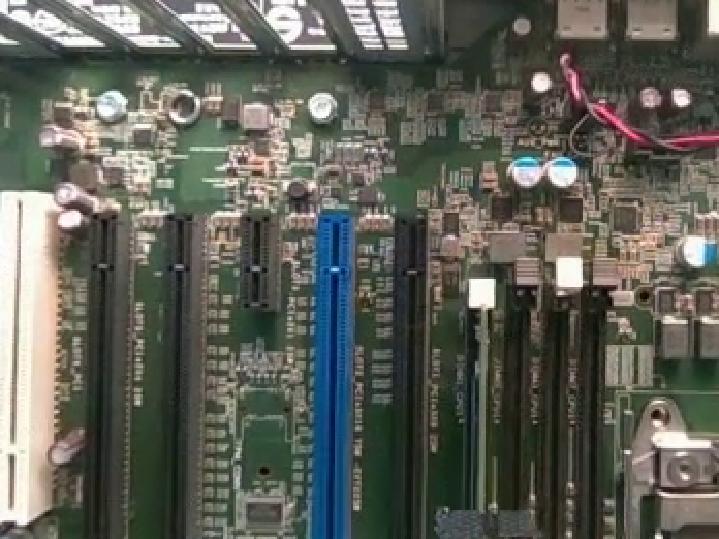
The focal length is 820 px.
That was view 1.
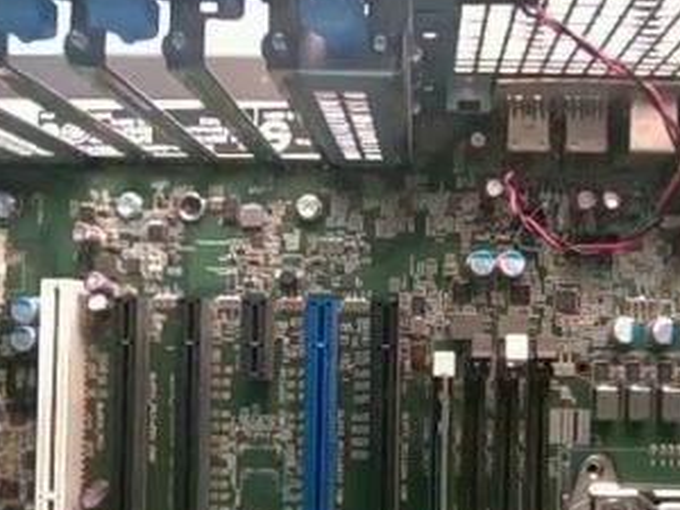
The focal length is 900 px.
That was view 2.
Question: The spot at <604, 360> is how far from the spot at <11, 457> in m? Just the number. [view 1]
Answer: 0.157

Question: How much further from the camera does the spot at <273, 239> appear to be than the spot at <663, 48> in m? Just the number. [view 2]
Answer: 0.070

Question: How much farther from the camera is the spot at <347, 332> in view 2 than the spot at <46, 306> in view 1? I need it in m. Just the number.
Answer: 0.061

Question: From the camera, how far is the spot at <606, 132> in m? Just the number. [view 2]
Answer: 0.269

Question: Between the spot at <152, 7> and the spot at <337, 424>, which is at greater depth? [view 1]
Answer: spot at <337, 424>

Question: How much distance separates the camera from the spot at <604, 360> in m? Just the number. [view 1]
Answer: 0.214

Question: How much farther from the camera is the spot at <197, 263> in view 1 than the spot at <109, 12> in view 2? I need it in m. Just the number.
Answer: 0.043

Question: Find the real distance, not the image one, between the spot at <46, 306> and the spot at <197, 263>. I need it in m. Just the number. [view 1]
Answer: 0.042

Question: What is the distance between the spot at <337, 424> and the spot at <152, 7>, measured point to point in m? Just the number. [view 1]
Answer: 0.112

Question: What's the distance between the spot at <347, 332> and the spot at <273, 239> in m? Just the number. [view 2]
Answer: 0.039

